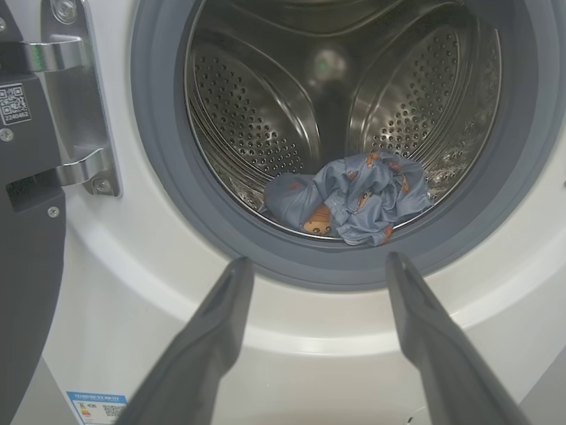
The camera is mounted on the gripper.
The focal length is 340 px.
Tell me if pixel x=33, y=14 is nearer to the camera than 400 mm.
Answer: Yep
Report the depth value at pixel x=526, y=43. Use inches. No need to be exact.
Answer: 9 in
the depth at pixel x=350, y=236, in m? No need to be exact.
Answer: 0.39 m
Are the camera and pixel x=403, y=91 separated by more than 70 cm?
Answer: Nope
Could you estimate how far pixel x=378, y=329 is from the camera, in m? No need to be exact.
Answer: 0.36 m
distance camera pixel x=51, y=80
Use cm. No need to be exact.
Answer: 24 cm
